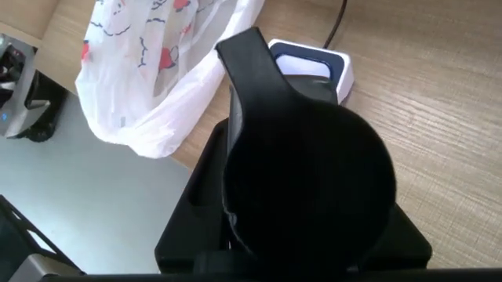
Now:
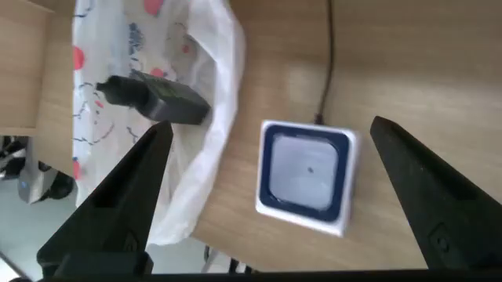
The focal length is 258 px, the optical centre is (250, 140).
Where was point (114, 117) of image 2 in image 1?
[133, 20]
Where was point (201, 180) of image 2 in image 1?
[198, 94]
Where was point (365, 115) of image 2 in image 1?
[360, 62]
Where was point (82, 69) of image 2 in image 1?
out of view
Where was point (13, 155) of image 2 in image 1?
[2, 85]
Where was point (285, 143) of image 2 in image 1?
[286, 60]
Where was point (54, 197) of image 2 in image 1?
[32, 139]
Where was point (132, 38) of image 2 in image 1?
out of view
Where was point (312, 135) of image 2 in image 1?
[311, 57]
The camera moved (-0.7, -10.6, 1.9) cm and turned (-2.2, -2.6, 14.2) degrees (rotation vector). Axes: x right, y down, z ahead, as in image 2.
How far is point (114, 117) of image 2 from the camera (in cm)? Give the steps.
Same point in image 1: (133, 20)
Lens distortion: small
Without the rotation = (133, 20) rotated by (2.2, 2.6, -14.2) degrees = (118, 42)
Disparity in y = 42 - 117 = -75 px
Pixels from centre = 42 - 140 = -98 px
Depth = (focal length * move down - pixels from centre * move ahead) / disparity = (258 * (-10.6) - (-98) * 1.9) / (-75) = (-2734.8 - (-186.2)) / (-75) = -2548.6 / (-75) = 34.0 cm
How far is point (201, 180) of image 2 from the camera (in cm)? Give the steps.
Same point in image 1: (198, 94)
Lens distortion: small
Without the rotation = (198, 94) rotated by (2.2, 2.6, -14.2) degrees = (199, 97)
Disparity in y = 97 - 180 = -83 px
Pixels from centre = 97 - 140 = -43 px
Depth = (focal length * move down - pixels from centre * move ahead) / disparity = (258 * (-10.6) - (-43) * 1.9) / (-83) = (-2734.8 - (-81.7)) / (-83) = -2653.1 / (-83) = 32.0 cm
